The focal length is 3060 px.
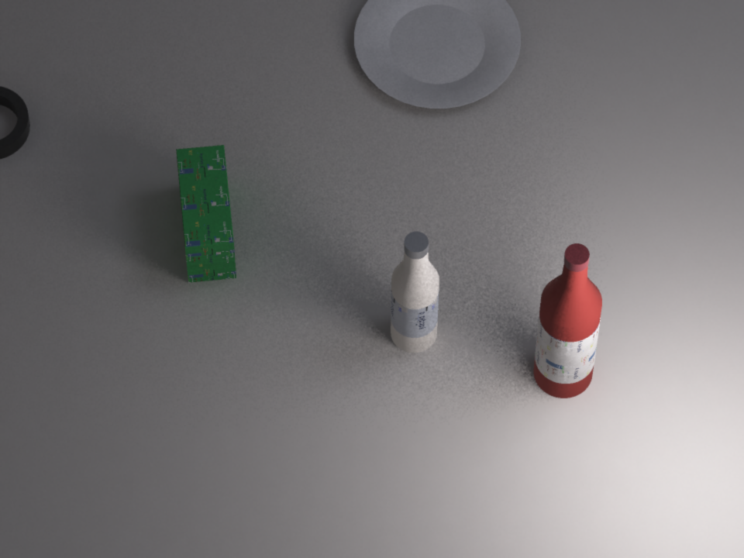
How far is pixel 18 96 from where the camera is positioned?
13.515 ft

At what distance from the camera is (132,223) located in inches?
159.40

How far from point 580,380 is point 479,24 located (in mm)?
584

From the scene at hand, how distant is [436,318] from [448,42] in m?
0.464

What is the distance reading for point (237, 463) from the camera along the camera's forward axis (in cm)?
387.4

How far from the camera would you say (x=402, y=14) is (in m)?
4.211

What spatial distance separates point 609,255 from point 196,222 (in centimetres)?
54.6

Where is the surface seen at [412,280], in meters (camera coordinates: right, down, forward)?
(0.051, 0.002, 3.813)

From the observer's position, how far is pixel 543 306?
3769mm

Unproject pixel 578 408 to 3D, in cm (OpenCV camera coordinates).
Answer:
(26.4, 16.6, 391.3)

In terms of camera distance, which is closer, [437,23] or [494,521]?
[494,521]

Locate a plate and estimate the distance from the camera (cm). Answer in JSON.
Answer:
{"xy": [437, 49], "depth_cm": 418.3}

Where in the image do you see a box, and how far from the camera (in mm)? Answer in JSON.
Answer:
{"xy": [206, 213], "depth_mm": 3948}

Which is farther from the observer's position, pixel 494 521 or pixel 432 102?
pixel 432 102

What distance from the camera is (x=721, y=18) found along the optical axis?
4.214m

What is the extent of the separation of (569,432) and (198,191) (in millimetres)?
570

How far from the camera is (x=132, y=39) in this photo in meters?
4.195

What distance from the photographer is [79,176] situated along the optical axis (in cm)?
408.5
